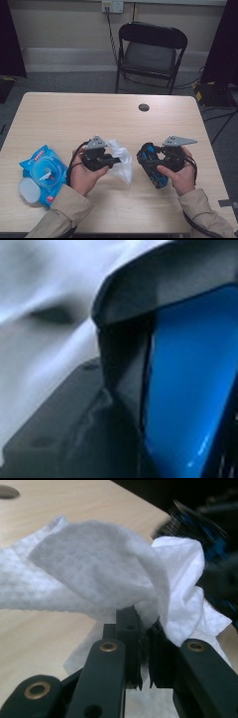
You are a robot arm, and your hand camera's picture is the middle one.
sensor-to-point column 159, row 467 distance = 7.4 centimeters.
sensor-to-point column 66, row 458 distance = 6.4 centimeters.
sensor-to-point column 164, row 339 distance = 7.7 centimeters.
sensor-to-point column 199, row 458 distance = 7.2 centimeters.
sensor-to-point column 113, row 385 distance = 7.9 centimeters.
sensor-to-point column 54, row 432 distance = 6.6 centimeters.
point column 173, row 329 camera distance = 7.7 centimeters.
